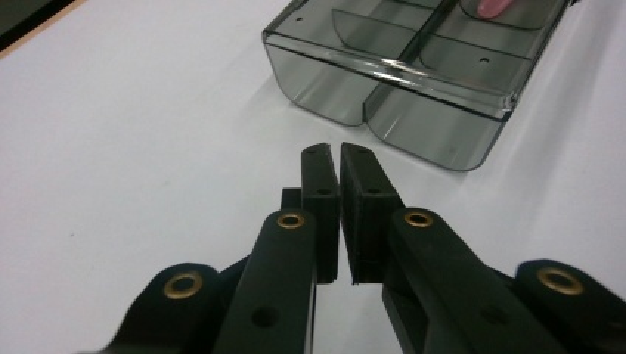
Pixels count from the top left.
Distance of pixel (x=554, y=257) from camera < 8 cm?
No
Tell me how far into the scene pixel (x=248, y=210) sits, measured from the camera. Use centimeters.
16.9 cm
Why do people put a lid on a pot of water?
A lid traps heat, so the water boils sooner.
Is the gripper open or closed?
The gripper is nearly closed, with only a thin gap between its fingertips.
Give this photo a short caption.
Gripper facing a clear grey divided tray
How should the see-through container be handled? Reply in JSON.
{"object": "see-through grey container", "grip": "gentle, on a wall or rim", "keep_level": true, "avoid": "squeezing hard or dropping it"}
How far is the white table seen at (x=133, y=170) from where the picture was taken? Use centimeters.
19.6 cm
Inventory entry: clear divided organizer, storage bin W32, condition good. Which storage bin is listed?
The listed storage bin is W32.
